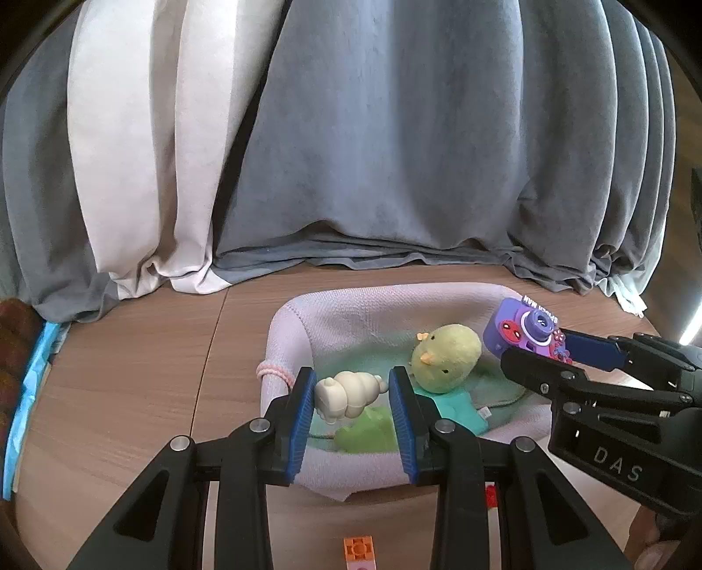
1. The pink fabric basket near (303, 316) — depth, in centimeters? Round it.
21 centimeters, roughly.
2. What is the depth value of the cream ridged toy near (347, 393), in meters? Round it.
Looks like 0.10 meters.
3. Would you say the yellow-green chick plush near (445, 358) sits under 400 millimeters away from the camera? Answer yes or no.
yes
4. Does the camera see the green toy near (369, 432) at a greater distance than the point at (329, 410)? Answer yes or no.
yes
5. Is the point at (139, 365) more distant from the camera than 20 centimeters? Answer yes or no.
yes
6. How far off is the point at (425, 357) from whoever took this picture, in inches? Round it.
Maybe 8 inches.
